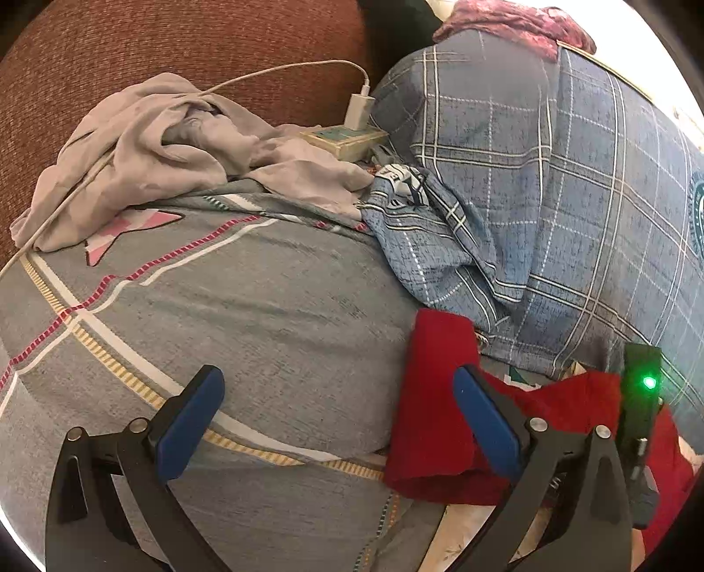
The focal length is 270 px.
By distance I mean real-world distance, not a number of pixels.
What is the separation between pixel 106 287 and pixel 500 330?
372 millimetres

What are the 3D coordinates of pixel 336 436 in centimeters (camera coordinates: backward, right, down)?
(-12.8, -0.1, 7.8)

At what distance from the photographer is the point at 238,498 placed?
86mm

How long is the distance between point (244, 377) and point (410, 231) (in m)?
0.178

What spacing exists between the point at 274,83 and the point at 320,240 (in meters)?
0.223

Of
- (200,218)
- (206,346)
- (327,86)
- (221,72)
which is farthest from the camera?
(327,86)

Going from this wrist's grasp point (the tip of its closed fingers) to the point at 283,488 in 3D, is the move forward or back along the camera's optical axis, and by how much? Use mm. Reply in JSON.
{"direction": "back", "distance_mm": 31}

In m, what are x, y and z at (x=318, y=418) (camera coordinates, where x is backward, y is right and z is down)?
(-0.126, -0.010, 0.066)

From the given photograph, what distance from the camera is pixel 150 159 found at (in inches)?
5.39

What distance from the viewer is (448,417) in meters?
0.122

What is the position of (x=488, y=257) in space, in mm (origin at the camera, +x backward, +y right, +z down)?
(-244, 151, -31)

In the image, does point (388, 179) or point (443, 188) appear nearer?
point (388, 179)

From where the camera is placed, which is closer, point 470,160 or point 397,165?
point 397,165

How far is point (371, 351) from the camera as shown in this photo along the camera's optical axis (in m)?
0.164

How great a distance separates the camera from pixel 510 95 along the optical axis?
0.216m

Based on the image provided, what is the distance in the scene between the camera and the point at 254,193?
0.172 m

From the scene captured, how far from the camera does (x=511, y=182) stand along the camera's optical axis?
240mm

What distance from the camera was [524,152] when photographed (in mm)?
222

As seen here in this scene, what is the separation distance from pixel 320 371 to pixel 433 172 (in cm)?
24.7

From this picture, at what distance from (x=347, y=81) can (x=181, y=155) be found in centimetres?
30.2

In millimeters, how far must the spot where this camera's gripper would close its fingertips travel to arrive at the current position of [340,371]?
19

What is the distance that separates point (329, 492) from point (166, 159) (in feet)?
0.752

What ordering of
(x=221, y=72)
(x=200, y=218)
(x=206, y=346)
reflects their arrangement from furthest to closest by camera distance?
(x=221, y=72) → (x=200, y=218) → (x=206, y=346)

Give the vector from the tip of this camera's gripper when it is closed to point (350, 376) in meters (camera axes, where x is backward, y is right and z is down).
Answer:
(-0.018, 0.007, 0.015)

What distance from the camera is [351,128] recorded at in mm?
322

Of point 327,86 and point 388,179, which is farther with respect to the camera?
point 327,86

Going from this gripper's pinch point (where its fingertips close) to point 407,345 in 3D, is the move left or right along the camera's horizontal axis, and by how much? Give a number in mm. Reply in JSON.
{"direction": "right", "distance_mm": 49}
